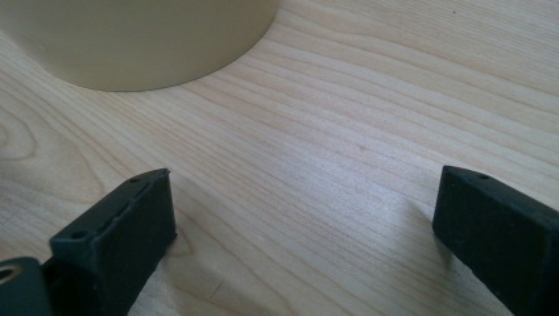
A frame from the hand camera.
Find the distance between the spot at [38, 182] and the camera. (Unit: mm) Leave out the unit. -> 105
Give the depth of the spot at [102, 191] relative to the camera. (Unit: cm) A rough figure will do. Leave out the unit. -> 10
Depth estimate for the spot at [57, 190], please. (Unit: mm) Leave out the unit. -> 104
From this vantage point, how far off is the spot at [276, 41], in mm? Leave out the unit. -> 139
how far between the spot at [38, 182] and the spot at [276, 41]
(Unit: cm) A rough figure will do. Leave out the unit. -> 11
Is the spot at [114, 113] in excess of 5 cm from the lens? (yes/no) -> Yes
